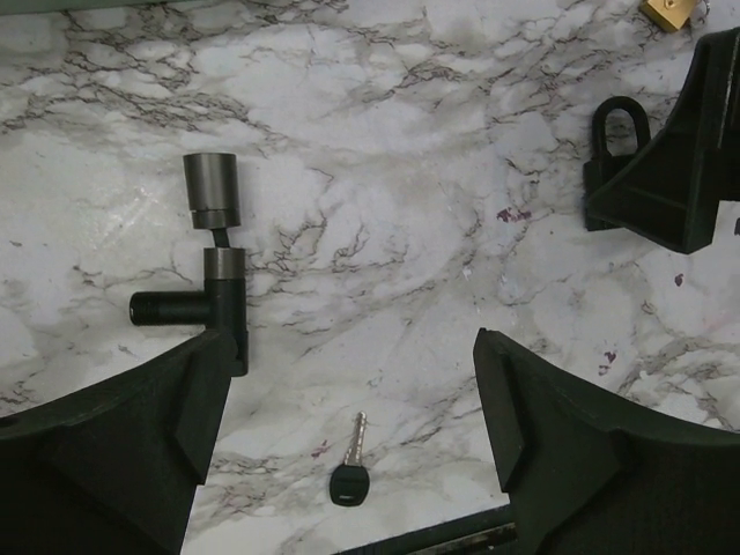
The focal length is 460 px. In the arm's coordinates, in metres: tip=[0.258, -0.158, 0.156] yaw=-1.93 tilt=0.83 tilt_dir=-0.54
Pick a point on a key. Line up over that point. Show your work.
Key: at (350, 479)
Where the gripper would land: (318, 299)
Error right in the image ≈ 0.021 m
Error up in the image ≈ -0.121 m
Image right, in the arm's axes = (cos(yaw), sin(yaw)) = (cos(-1.93), sin(-1.93)) = (-0.352, -0.936)
Image up, in the arm's axes = (-sin(yaw), cos(yaw)) = (0.936, -0.352)
Move = error right * image right + error up * image up = 0.021 * (-0.352, -0.936) + (-0.121) * (0.936, -0.352) = (-0.121, 0.023) m
Target = tip + move = (0.258, -0.158) + (-0.121, 0.023) = (0.137, -0.135) m
Length of the move = sqrt((-0.121)^2 + 0.023^2) = 0.123 m
Lined up already (within 0.02 m)? 0.123 >= 0.02, so no
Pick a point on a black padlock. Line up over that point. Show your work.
Black padlock: at (602, 167)
Where the gripper would land: (318, 299)
Error right in the image ≈ 0.183 m
Error up in the image ≈ 0.086 m
Image right, in the arm's axes = (cos(yaw), sin(yaw)) = (cos(-1.93), sin(-1.93)) = (-0.352, -0.936)
Image up, in the arm's axes = (-sin(yaw), cos(yaw)) = (0.936, -0.352)
Move = error right * image right + error up * image up = 0.183 * (-0.352, -0.936) + 0.086 * (0.936, -0.352) = (0.016, -0.202) m
Target = tip + move = (0.258, -0.158) + (0.016, -0.202) = (0.274, -0.360) m
Length of the move = sqrt(0.016^2 + (-0.202)^2) = 0.203 m
Lined up already (within 0.02 m)? 0.203 >= 0.02, so no
